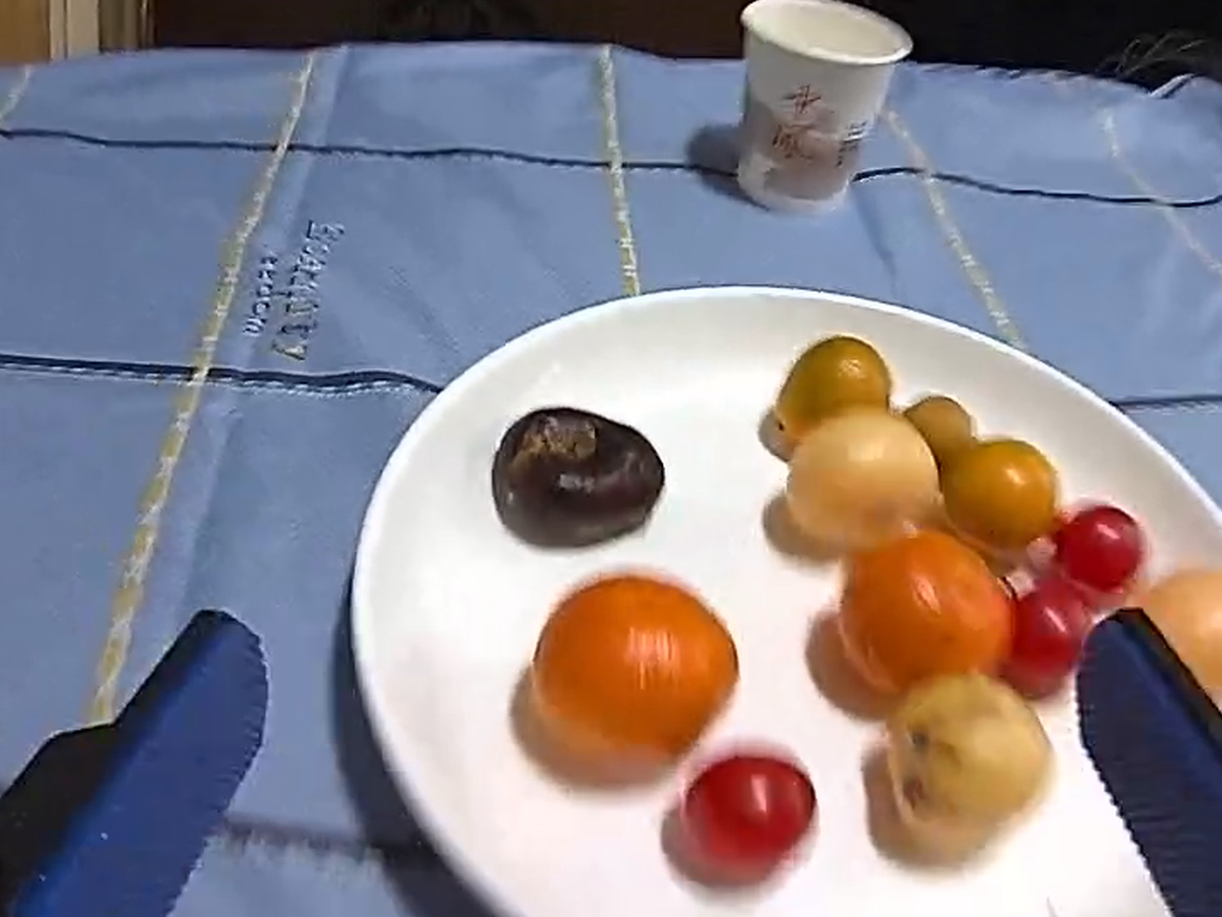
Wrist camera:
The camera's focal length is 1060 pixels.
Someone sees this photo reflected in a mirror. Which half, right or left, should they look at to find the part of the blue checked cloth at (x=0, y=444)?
Right.

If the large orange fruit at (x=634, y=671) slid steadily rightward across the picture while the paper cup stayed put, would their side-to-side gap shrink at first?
Yes.

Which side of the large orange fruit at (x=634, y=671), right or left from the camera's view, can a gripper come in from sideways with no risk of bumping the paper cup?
Left.

